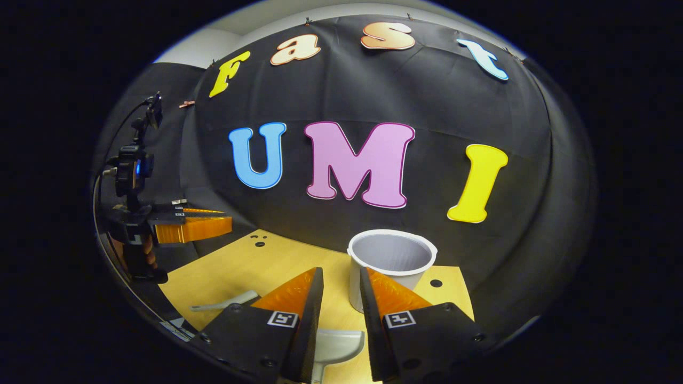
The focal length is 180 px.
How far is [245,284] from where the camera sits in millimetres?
465

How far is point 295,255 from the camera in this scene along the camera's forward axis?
710 mm

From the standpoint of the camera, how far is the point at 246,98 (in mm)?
538

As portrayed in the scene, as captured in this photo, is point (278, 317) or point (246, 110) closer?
point (278, 317)

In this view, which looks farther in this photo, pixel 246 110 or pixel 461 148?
pixel 246 110

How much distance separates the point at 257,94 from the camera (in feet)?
1.792

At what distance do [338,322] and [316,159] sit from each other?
0.609 metres

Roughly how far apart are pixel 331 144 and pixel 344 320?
0.632 metres

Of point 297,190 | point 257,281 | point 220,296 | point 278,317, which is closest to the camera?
point 278,317

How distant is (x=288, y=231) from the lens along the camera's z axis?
80.8cm

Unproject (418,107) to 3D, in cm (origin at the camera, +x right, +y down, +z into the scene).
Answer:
(22.7, -30.1, 41.0)

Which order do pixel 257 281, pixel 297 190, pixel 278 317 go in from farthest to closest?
pixel 297 190
pixel 257 281
pixel 278 317

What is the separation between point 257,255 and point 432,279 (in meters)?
0.752

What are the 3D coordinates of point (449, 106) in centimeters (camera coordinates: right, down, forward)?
(32.3, -30.8, 37.2)

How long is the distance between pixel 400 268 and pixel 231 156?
0.833 metres

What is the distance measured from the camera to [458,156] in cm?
42.7

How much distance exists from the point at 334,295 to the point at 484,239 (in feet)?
1.993

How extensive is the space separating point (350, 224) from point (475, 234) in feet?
1.646

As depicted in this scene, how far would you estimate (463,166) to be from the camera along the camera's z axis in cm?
43.1

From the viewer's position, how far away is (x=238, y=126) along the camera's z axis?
59.5 cm

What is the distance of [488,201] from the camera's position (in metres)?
0.425

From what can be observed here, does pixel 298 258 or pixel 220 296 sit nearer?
pixel 220 296

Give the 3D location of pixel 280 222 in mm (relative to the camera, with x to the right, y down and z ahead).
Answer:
(-305, 148, 797)
